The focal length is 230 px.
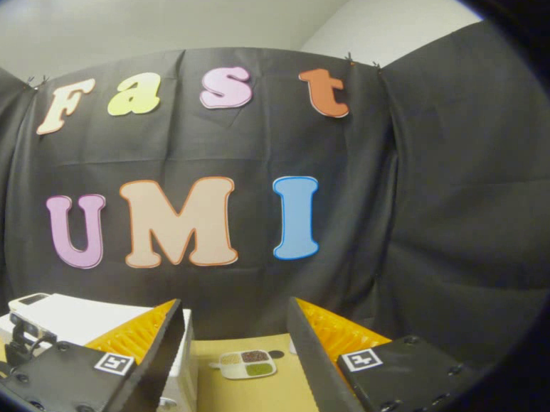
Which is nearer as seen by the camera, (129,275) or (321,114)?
(129,275)

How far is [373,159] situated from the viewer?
0.848 metres

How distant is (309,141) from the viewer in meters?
0.805

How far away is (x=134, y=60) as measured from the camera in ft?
2.078

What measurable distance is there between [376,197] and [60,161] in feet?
4.005

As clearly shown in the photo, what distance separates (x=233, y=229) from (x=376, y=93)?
972mm

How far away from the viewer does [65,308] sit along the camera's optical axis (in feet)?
1.083

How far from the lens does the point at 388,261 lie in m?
0.850

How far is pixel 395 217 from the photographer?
2.822ft

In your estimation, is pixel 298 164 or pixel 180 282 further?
pixel 298 164

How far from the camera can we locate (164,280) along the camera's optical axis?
2.101 feet

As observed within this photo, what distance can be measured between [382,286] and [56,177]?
136.1 cm

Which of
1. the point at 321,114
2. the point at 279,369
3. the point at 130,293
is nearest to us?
the point at 279,369

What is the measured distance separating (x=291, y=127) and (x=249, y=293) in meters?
0.678

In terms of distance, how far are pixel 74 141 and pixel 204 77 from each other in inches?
22.42

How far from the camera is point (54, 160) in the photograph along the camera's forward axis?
1.668 ft

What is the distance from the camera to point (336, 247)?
2.639 ft

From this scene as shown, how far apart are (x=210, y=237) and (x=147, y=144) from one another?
16.41 inches

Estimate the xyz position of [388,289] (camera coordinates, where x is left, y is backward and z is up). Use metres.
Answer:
(-0.487, -0.808, -0.383)

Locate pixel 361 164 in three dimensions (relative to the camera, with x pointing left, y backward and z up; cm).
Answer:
(-34.7, -85.0, 18.3)

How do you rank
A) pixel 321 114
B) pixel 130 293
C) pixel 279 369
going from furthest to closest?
1. pixel 321 114
2. pixel 130 293
3. pixel 279 369

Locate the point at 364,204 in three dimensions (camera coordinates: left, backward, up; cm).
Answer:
(-34.7, -83.2, 0.4)
